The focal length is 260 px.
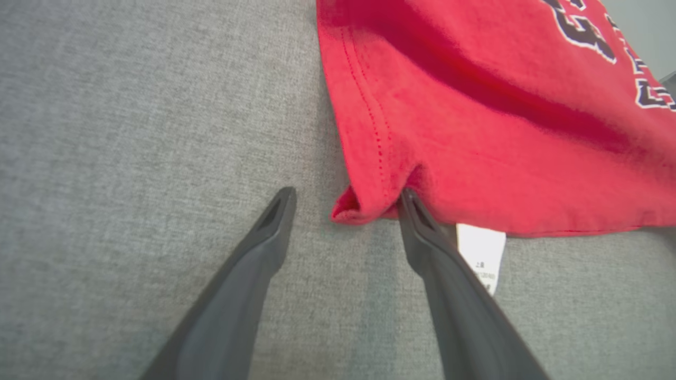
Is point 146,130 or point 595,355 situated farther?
point 595,355

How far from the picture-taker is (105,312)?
69 millimetres

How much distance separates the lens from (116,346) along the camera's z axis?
0.068 m

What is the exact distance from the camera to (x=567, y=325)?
118 mm

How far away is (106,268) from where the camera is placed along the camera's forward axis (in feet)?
0.238

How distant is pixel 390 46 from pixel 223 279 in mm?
128

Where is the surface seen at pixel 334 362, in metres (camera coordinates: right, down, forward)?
(-0.001, 0.062, 0.086)

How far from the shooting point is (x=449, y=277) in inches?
2.72

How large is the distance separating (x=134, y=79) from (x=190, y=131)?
2.8 cm

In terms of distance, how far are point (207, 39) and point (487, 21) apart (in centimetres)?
14.6

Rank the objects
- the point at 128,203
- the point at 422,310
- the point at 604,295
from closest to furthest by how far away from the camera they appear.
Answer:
1. the point at 128,203
2. the point at 422,310
3. the point at 604,295

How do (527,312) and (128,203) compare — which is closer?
(128,203)

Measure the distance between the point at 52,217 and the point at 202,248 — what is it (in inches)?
1.71

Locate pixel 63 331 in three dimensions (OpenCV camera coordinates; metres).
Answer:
(-0.075, 0.041, 0.065)

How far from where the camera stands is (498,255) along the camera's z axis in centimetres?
11.4

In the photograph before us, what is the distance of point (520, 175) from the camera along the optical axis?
0.432ft

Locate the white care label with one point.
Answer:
(481,254)

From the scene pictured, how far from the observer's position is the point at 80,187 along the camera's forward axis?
0.249 ft
